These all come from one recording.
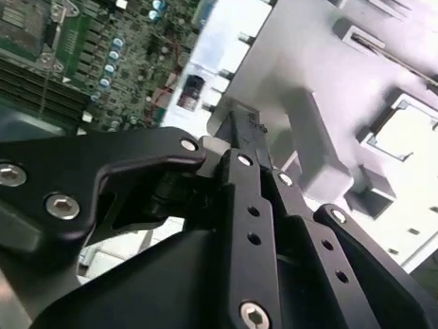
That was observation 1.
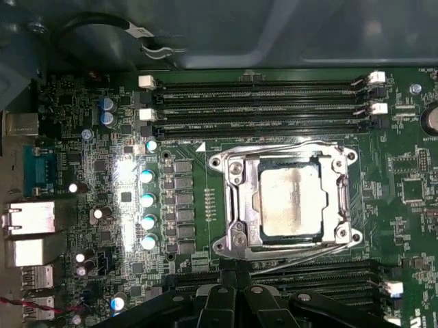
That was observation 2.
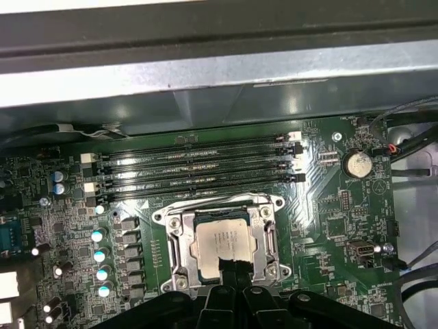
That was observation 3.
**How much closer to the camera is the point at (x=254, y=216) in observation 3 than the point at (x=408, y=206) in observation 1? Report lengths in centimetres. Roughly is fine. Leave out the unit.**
24

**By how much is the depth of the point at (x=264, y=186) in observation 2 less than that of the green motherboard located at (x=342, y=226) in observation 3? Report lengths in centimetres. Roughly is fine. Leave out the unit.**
4

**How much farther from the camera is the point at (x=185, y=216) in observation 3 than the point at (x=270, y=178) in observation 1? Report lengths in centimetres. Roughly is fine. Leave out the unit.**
8

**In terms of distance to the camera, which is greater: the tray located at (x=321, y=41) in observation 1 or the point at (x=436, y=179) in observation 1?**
point at (x=436, y=179) in observation 1

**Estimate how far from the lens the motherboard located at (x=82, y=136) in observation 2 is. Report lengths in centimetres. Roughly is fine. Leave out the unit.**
17

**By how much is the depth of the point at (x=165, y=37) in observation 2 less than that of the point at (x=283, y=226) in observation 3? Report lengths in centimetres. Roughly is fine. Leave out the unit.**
7

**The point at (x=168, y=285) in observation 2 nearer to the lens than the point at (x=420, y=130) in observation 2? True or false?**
True

